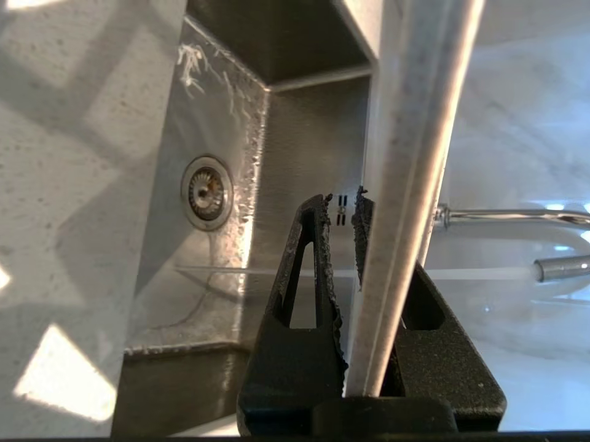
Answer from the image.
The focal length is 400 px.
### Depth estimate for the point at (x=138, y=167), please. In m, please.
0.246 m.

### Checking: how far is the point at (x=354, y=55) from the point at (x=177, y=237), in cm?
39.9 cm.

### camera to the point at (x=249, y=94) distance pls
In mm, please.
703 mm.

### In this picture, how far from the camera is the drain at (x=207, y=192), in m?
0.622 m.

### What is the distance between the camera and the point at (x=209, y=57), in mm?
612 mm.

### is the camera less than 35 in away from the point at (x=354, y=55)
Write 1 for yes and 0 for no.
1

